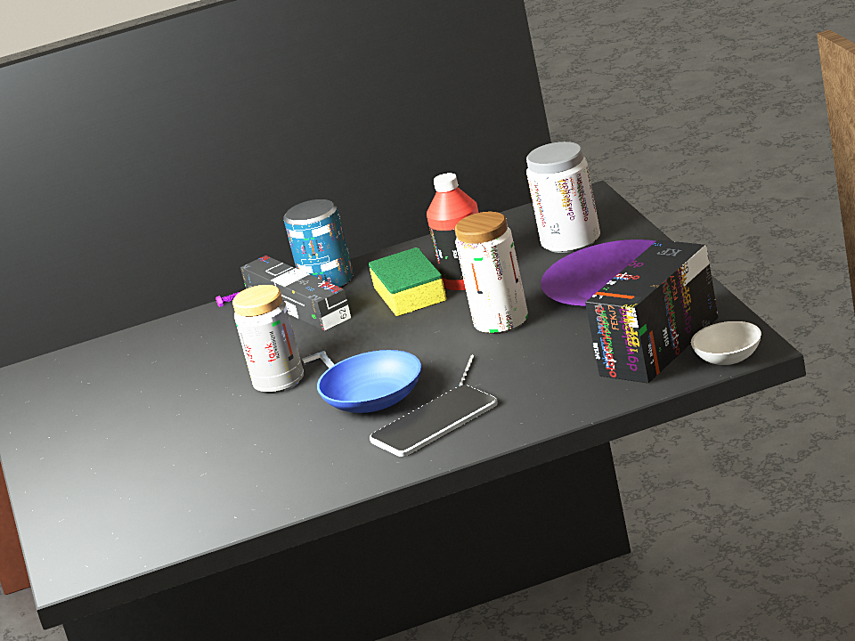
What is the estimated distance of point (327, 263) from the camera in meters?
2.89

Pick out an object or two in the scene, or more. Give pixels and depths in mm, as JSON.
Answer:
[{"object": "bowl", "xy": [726, 342], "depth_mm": 2531}, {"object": "can", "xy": [319, 241], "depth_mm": 2873}]

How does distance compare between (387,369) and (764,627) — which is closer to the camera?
(387,369)

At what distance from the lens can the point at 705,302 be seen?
2577 millimetres

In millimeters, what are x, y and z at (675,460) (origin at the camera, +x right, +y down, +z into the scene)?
(447, 253, 3881)

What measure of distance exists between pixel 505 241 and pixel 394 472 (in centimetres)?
36.6

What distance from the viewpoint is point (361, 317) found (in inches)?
110.90

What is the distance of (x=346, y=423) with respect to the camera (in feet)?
8.40

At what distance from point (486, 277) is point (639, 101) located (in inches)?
116.06

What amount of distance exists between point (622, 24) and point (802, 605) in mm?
2975

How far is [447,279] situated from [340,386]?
0.28 metres

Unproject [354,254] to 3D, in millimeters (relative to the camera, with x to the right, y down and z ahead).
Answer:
(-112, -102, 3294)

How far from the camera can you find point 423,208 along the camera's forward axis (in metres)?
3.30

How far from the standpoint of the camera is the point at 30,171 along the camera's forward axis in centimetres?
310.3

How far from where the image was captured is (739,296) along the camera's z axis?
4.41 meters

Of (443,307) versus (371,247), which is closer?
(443,307)

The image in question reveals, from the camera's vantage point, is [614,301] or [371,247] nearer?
[614,301]

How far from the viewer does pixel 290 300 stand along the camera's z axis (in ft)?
9.35
